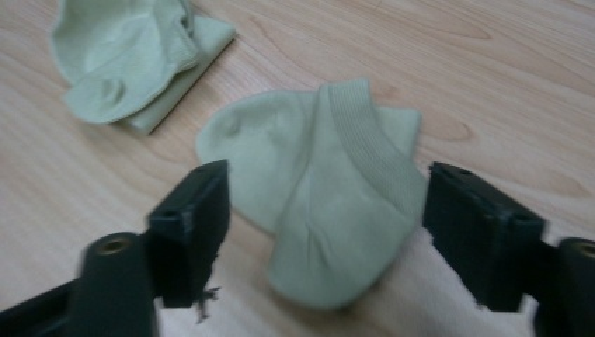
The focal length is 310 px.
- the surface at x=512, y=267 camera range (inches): 2.6
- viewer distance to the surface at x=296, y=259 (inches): 4.4
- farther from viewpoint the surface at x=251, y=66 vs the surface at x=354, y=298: surface at x=251, y=66
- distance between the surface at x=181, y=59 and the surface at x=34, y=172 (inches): 3.7
